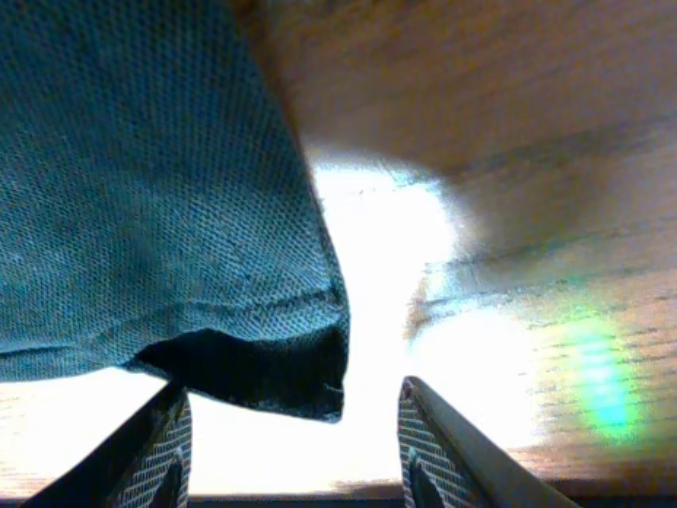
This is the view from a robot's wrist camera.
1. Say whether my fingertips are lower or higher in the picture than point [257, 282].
lower
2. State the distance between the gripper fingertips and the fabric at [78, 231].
roughly 5.4 centimetres
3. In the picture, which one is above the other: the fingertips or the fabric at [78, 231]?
the fabric at [78, 231]
